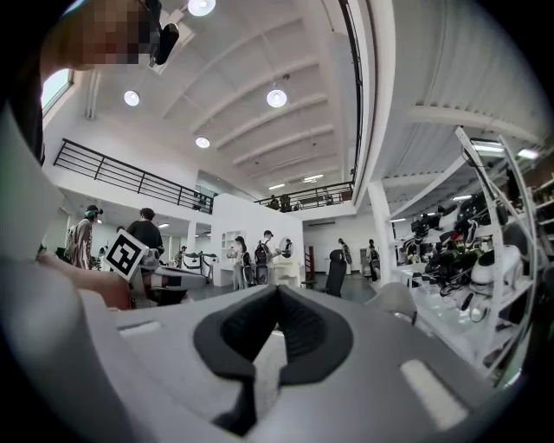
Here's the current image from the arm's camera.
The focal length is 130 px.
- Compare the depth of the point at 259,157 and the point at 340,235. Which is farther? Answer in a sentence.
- In this photo, of the point at 259,157 and the point at 340,235, the more distant one is the point at 259,157.
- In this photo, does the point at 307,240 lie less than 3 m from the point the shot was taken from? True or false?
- false
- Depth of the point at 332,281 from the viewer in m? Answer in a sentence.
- The z-distance from the camera to the point at 332,281 is 1.54 m.
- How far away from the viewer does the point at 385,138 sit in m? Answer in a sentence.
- The camera is separated from the point at 385,138 by 1.16 m.
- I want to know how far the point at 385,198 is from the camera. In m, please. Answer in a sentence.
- The point at 385,198 sits 2.03 m from the camera.
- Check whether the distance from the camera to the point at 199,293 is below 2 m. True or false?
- false
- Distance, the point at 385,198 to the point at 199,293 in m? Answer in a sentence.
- The estimated distance from the point at 199,293 to the point at 385,198 is 4.97 m.
